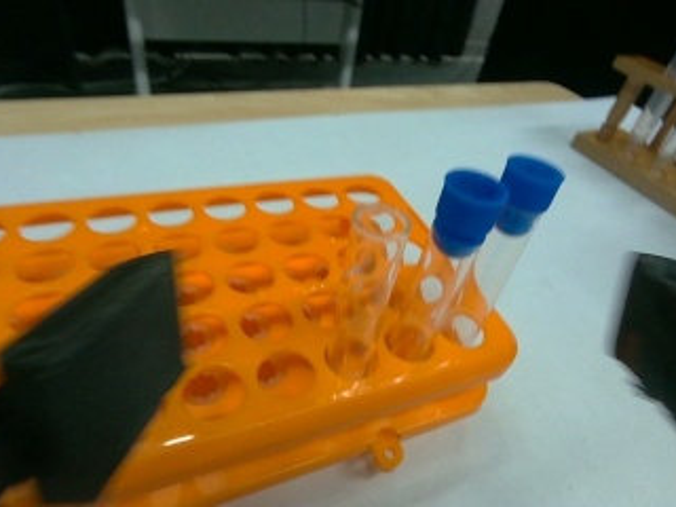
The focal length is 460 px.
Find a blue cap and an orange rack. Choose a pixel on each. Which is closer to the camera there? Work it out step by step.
Blue cap: at (472, 203), depth ≈ 11.0 cm
Orange rack: at (263, 417), depth ≈ 13.3 cm
Comparison: 11.0 < 13.3
Closer: blue cap
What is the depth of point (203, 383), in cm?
14.1
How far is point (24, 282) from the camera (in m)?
0.155
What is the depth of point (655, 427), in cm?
21.2
